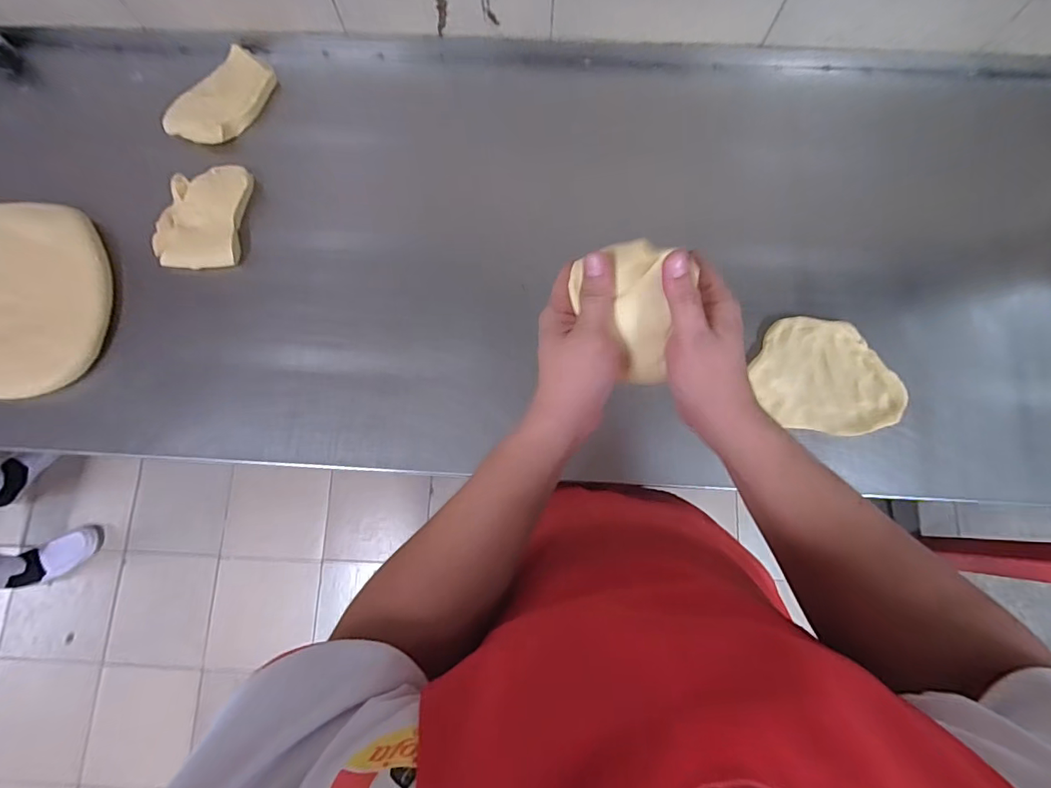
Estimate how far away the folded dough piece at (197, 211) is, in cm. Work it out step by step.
Edges: (211, 167), (211, 270)
Real size: about 13.9 cm
Size in pixels = 270 - 167 = 103 px
Focal length: about 470 px
Distance = focal length * real size / size in pixels = 470 * 13.9 / 103 = 63.4 cm
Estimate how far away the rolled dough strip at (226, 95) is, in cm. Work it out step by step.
Edges: (183, 139), (265, 62)
Real size: about 16.1 cm
Size in pixels = sqrt((265 - 183)^2 + (139 - 62)^2) = 112 px
Distance = focal length * real size / size in pixels = 470 * 16.1 / 112 = 67.6 cm
